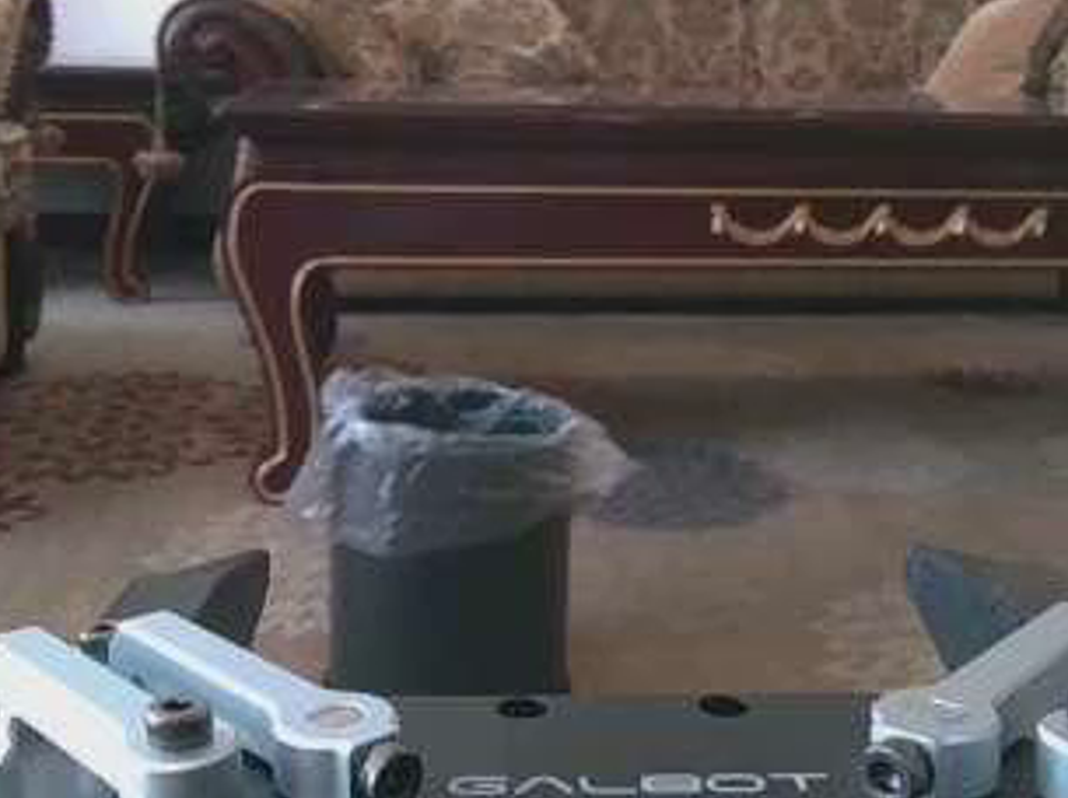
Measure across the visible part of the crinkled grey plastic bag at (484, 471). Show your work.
Physical span: about 26.6 cm
Edge pixels: (308, 457), (619, 482)
Span in the image = sqrt((619 - 308)^2 + (482 - 457)^2) = 312 px
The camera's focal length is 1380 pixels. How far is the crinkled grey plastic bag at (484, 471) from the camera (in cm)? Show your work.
Depth = focal length * physical span / span in the image = 1380 * 26.6 / 312 = 117.7 cm
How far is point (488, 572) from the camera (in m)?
1.125
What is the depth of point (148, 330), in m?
2.648
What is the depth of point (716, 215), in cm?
174.2
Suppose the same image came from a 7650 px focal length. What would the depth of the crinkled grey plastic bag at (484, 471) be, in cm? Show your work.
Depth = focal length * physical span / span in the image = 7650 * 26.6 / 312 = 652.2 cm
